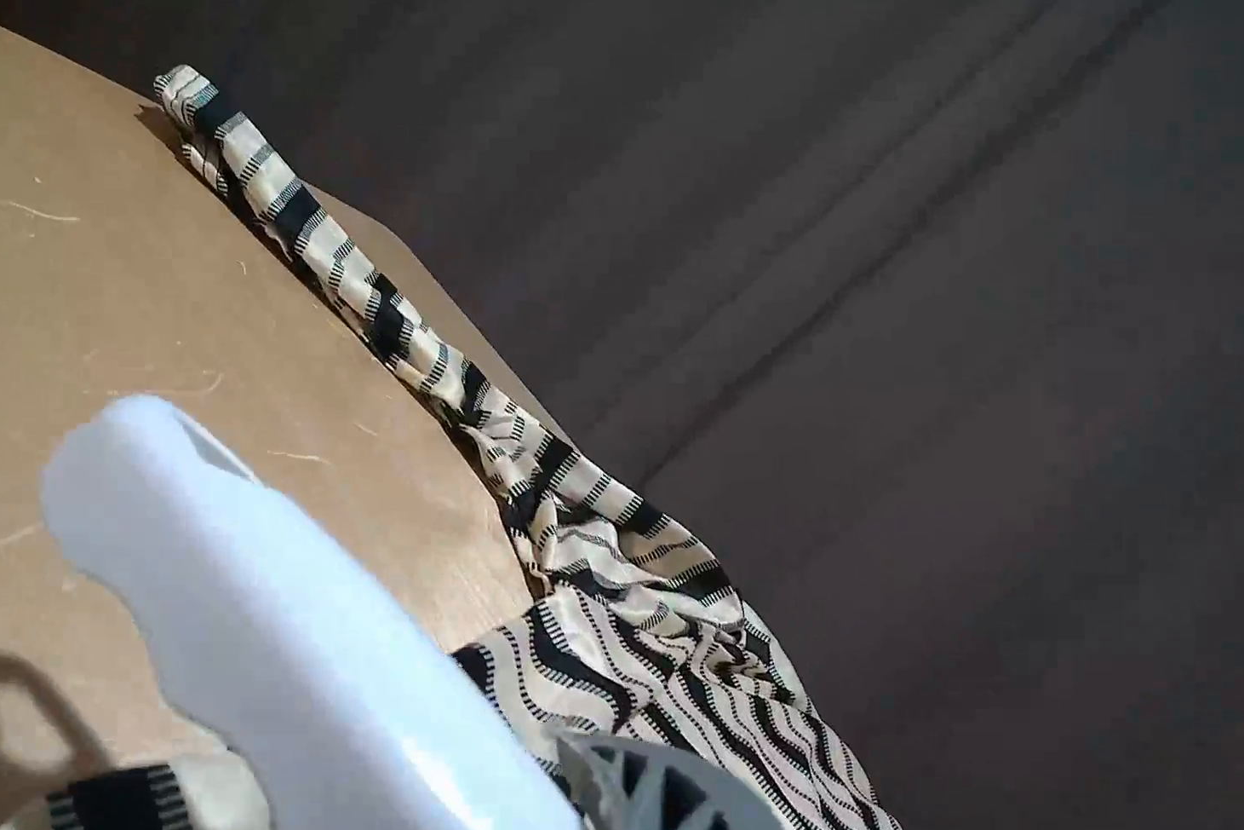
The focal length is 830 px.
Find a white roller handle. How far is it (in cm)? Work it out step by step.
Position in the image: (407, 798)
Edge pixels: (238, 752), (400, 607)
Size in the image = sqrt((400 - 238)^2 + (752 - 607)^2) = 217 px
Actual size ≈ 2.5 cm
Depth = focal length * actual size / size in the image = 830 * 2.5 / 217 = 9.6 cm
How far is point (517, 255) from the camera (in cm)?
114.6
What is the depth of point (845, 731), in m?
1.01
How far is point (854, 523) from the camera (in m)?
1.00
